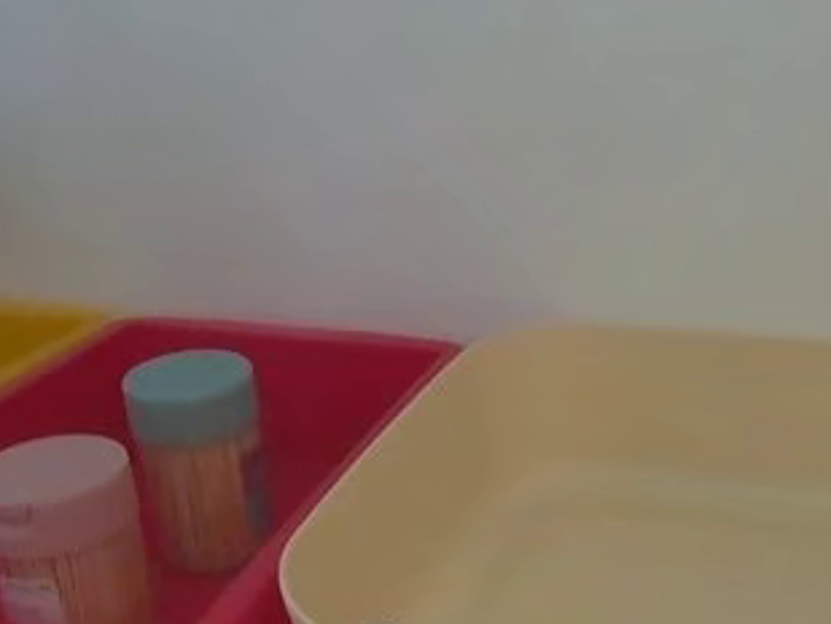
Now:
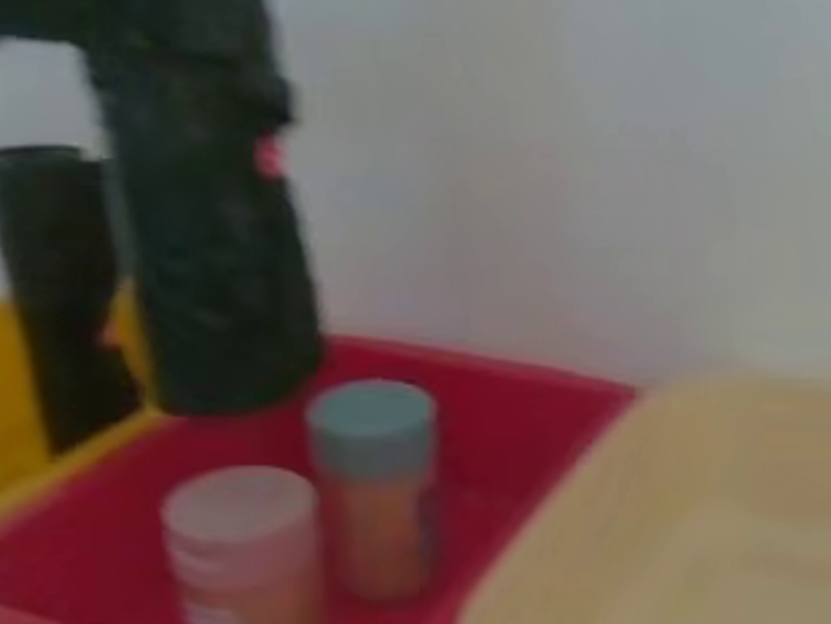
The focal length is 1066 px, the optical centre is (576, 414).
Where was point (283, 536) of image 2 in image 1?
[101, 496]
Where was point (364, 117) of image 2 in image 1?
[162, 91]
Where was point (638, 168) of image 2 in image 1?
[440, 126]
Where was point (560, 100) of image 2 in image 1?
[358, 64]
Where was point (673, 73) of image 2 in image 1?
[466, 31]
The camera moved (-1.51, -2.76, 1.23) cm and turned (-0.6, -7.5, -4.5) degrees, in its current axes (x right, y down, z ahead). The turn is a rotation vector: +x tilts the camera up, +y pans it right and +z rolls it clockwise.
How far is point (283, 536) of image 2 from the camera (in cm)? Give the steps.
Same point in image 1: (101, 496)
Lens distortion: small
Without the rotation = (101, 496) rotated by (0.6, 7.5, 4.5) degrees = (256, 451)
Disparity in y = 451 - 536 = -85 px
Pixels from centre = 451 - 414 = 37 px
Depth = (focal length × move down - pixels from centre × move ahead) / disparity = (1066 × (-2.76) - 37 × 1.23) / (-85) = (-2942.16 - 45.51) / (-85) = -2987.67 / (-85) = 35.1 cm
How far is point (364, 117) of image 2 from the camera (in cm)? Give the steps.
Same point in image 1: (162, 91)
Lens distortion: small
Without the rotation = (162, 91) rotated by (0.6, 7.5, 4.5) degrees = (340, 67)
Disparity in y = 67 - 117 = -50 px
Pixels from centre = 67 - 414 = -347 px
Depth = (focal length × move down - pixels from centre × move ahead) / disparity = (1066 × (-2.76) - (-347) × 1.23) / (-50) = (-2942.16 - (-426.81)) / (-50) = -2515.35 / (-50) = 50.3 cm
